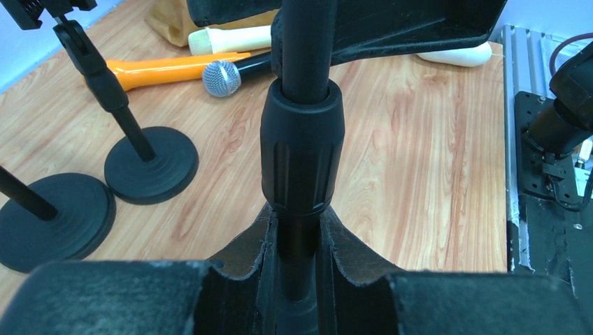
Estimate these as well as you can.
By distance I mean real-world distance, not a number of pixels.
Please compute the straight-line distance between the spot at pixel [79, 256] and the spot at pixel [243, 79]. Reply in plain English.
Answer:
From the spot at pixel [79, 256] to the spot at pixel [243, 79] it is 293 millimeters.
Give an estimate of the distance between the spot at pixel [384, 22] and the spot at pixel [298, 174]. Reply in plain English.
Answer:
The estimated distance from the spot at pixel [298, 174] to the spot at pixel [384, 22] is 53 millimeters.
Between the spot at pixel [384, 22] and the spot at pixel [226, 144], what's closest to the camera? Reply in plain English.
Answer:
Comparing the spot at pixel [384, 22] and the spot at pixel [226, 144], the smaller distance from the camera belongs to the spot at pixel [384, 22].
Would you say the spot at pixel [79, 256] or the spot at pixel [298, 174] is farther from the camera? Reply in plain English.
Answer:
When the spot at pixel [79, 256] and the spot at pixel [298, 174] are compared by camera distance, the farther is the spot at pixel [79, 256].
Tell me whether the spot at pixel [243, 79] is closer to the camera than the spot at pixel [210, 186].
Answer:
No.
